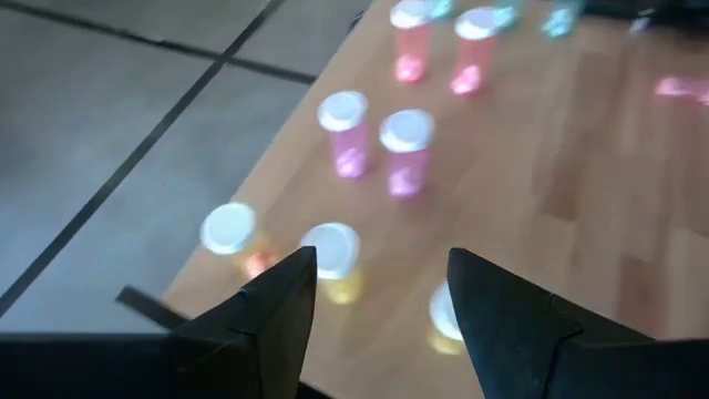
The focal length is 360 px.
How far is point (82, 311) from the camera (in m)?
1.273
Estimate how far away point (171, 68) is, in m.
1.948
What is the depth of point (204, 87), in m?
1.834
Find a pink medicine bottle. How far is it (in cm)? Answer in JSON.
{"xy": [410, 17], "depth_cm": 26.2}
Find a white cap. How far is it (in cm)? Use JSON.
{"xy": [407, 128], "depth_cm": 20.3}
